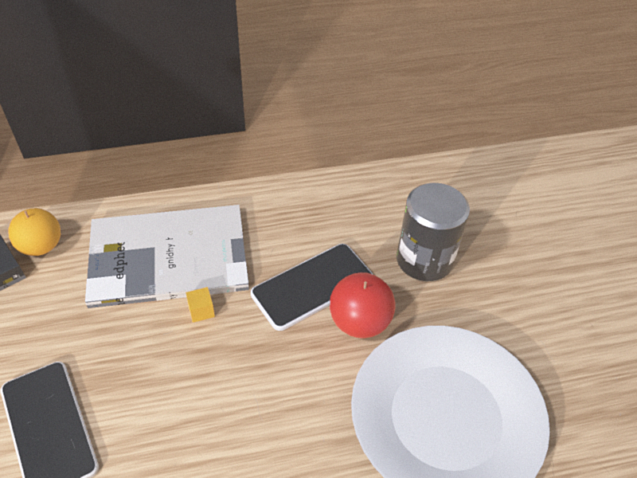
Please compute the straight-line distance between the plate located at x=448, y=408 and the book located at x=165, y=256. Round it. It comes to 39 cm.
Please compute the straight-line distance between the block located at x=200, y=304 and the spot at x=583, y=198. Round it. It comes to 56 cm.
Please compute the straight-line distance between the spot at x=490, y=431 and the can located at x=431, y=231. Round it. It comes to 23 cm.
